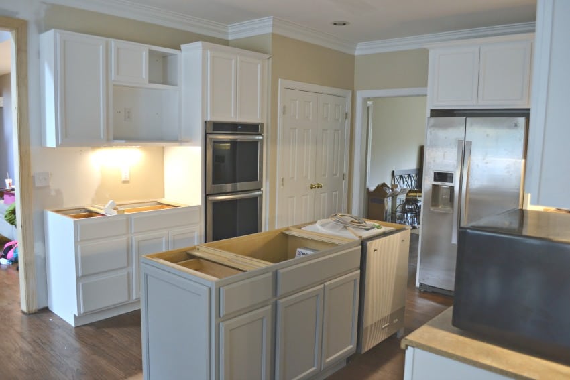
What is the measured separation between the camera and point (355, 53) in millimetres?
5727

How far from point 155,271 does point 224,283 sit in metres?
0.46

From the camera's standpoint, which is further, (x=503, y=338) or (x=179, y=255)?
(x=179, y=255)

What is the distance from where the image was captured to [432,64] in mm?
4484

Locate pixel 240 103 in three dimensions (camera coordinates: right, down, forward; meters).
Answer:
(-0.43, -0.83, 4.52)

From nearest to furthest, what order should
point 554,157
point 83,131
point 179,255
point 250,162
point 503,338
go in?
point 554,157
point 503,338
point 179,255
point 83,131
point 250,162

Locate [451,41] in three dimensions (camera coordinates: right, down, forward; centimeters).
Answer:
(154, -138, 437)

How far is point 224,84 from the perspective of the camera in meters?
4.36

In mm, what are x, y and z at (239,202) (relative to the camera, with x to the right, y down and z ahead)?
(-442, 124, 4609)

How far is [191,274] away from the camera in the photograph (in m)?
2.22

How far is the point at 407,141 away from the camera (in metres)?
8.98

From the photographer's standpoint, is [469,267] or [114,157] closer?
[469,267]

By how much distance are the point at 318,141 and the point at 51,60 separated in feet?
9.44

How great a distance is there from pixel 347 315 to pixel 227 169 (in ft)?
6.51

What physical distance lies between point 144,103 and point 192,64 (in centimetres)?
57

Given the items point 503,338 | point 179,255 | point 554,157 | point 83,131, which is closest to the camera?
point 554,157

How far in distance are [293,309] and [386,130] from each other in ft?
20.4

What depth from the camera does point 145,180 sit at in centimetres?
448

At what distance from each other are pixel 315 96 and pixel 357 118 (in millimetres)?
804

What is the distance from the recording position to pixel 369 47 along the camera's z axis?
5.59 meters

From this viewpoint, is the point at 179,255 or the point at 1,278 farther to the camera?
the point at 1,278

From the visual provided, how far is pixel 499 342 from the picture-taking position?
1.59 metres

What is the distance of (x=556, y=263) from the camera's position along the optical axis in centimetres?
140
